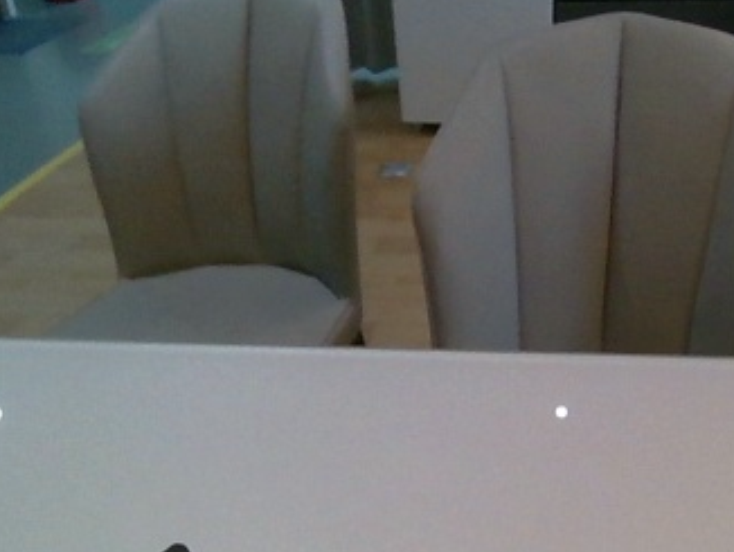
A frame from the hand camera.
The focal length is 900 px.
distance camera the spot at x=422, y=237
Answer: 1.031 m.
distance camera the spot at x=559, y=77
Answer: 1.025 m.
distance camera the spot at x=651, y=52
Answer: 1.011 m.
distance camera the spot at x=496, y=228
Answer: 1.045 m.
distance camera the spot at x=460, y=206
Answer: 1.022 m.
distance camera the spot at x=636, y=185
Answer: 1.029 m.
